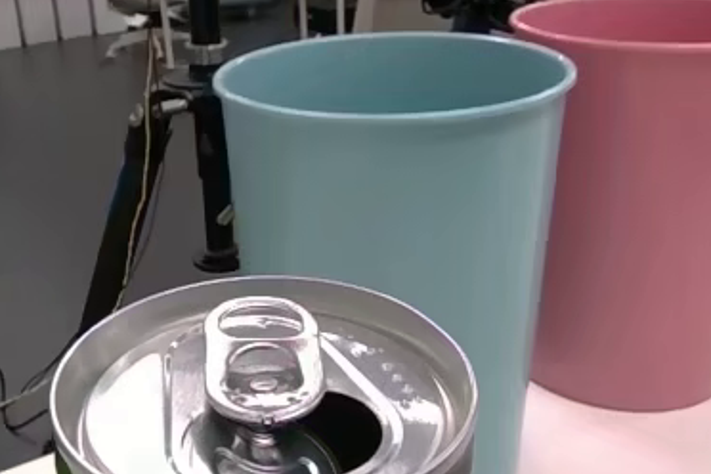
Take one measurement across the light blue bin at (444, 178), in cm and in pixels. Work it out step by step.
Real span ≈ 14.1 cm
Edge pixels: (237, 227), (539, 272)
Apparent span = √((539 - 237)² + (272 - 227)²) = 305 px
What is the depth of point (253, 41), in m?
5.705
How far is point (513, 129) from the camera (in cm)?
28.9
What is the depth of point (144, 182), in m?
0.772
